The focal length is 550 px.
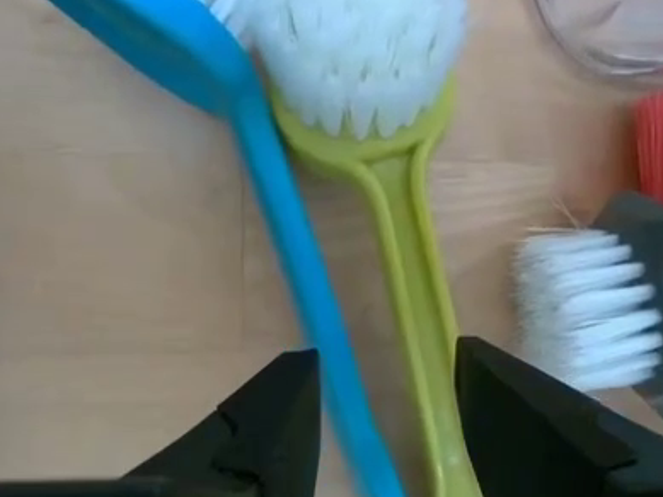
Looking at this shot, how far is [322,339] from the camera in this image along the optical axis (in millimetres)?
121

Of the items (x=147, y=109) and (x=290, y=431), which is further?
(x=147, y=109)

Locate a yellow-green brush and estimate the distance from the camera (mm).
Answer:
[404, 240], 119 mm

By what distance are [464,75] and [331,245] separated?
0.05 meters

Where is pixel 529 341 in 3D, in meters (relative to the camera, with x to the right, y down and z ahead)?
(0.047, 0.022, 0.132)

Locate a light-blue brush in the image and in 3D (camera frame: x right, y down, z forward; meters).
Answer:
(292,240), at (-0.008, -0.002, 0.118)

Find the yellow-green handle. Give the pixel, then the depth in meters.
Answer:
[430, 373], 0.124 meters

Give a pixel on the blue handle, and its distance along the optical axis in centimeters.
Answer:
(336, 373), 12.2 centimeters

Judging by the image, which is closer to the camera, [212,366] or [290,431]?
[290,431]

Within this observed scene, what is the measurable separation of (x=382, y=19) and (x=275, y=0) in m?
0.02

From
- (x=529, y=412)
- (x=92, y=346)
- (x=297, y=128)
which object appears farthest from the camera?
(x=92, y=346)

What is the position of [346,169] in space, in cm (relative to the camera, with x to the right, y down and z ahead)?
(0.3, -1.6, 11.3)

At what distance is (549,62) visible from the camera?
0.14m

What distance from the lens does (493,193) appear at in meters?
0.14

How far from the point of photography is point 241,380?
0.14 metres

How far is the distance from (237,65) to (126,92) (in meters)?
0.04

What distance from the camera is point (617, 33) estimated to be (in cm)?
13.9

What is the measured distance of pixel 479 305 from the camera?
0.469ft

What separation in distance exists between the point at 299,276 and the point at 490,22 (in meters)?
0.08

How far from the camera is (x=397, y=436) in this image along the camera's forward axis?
143mm

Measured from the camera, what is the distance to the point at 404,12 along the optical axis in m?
0.10
